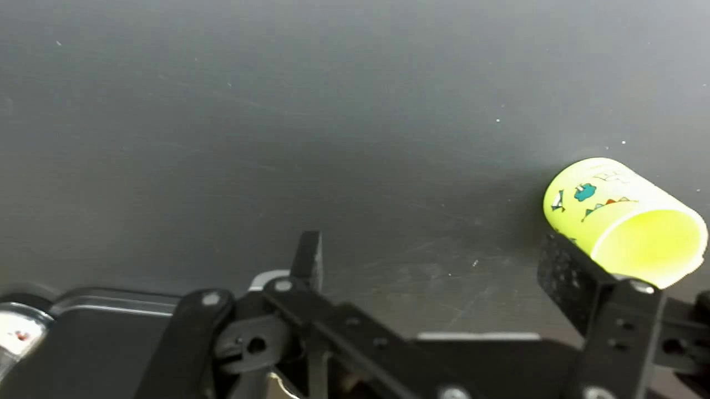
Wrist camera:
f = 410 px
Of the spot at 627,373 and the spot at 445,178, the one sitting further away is the spot at 445,178.
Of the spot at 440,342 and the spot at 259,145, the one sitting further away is the spot at 259,145.
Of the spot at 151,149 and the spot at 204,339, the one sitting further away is the spot at 151,149.
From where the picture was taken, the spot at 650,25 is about 0.337 m away.
